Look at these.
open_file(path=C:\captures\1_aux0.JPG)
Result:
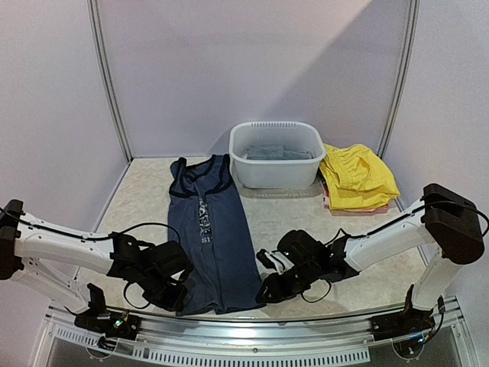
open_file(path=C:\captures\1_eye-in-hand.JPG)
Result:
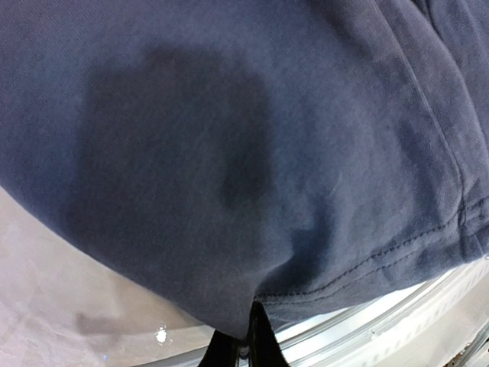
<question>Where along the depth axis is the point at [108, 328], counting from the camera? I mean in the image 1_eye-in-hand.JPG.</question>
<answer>The depth of the point at [108, 328] is 84 millimeters.</answer>
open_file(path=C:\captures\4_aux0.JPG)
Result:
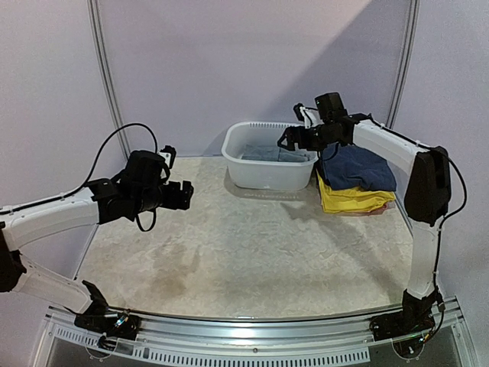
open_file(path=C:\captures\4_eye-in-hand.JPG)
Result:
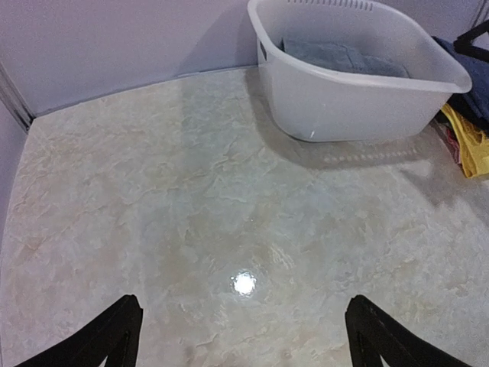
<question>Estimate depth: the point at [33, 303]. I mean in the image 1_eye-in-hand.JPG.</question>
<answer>Seen from the camera, the point at [33, 303] lies at a depth of 72 millimeters.</answer>
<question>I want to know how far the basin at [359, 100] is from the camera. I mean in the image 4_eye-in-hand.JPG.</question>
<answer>The depth of the basin at [359, 100] is 278 millimeters.</answer>
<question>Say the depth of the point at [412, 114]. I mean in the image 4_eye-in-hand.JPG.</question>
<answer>Seen from the camera, the point at [412, 114] lies at a depth of 327 millimeters.</answer>
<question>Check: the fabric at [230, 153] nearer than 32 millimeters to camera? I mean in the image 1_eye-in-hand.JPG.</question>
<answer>No.</answer>
